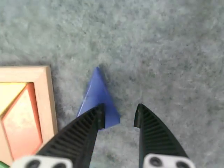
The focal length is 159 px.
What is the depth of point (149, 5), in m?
0.12
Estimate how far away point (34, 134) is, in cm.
12.3
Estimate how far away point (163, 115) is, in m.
0.13
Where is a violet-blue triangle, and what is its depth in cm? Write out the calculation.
Pixel: (98, 96)
Edges: (81, 107), (110, 94)
Span in the image = √((110 − 81)² + (107 − 94)²) = 32 px
Actual span ≈ 2.4 cm
Distance = focal length × actual span / span in the image = 159 × 2.4 / 32 = 11.9 cm
